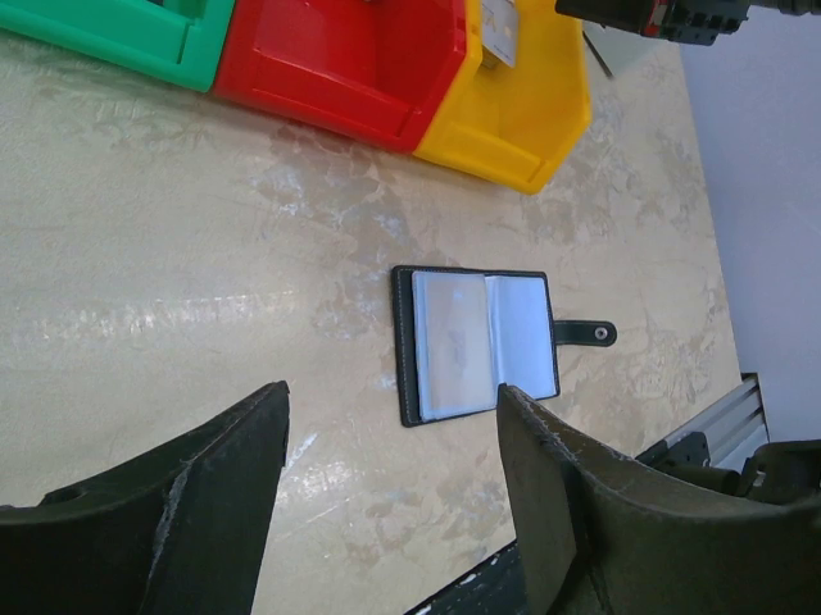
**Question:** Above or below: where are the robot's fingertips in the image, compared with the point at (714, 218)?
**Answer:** below

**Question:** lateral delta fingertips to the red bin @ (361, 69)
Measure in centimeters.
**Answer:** 2.8 centimetres left

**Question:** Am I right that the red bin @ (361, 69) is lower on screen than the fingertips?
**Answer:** no

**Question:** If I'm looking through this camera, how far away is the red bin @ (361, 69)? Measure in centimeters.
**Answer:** 32.4 centimetres

